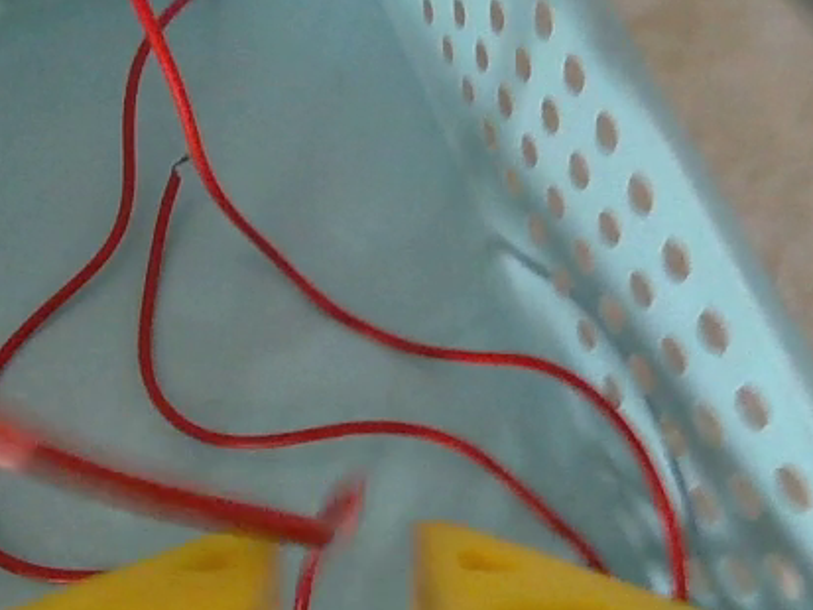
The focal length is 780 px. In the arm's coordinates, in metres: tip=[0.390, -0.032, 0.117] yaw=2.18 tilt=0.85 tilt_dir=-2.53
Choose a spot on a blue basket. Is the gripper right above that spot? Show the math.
Blue basket: at (540, 103)
Going straight down, the gripper lands at: (344, 579)
Offset right in the picture ~ 0.045 m
Offset up in the picture ~ 0.101 m
Picture right, in the arm's axes = (cos(yaw), sin(yaw)) = (cos(2.18), sin(2.18)) = (-0.572, 0.820)
Picture up, in the arm's axes = (-sin(yaw), cos(yaw)) = (-0.820, -0.572)
Move = offset right * picture right + offset up * picture up = 0.045 * (-0.572, 0.820) + 0.101 * (-0.820, -0.572) = (-0.109, -0.021) m
Target = tip + move = (0.390, -0.032) + (-0.109, -0.021) = (0.281, -0.053) m
Length of the move = sqrt((-0.109)**2 + (-0.021)**2) = 0.111 m
Lined up (within 0.02 m)? 0.111 >= 0.02, so no
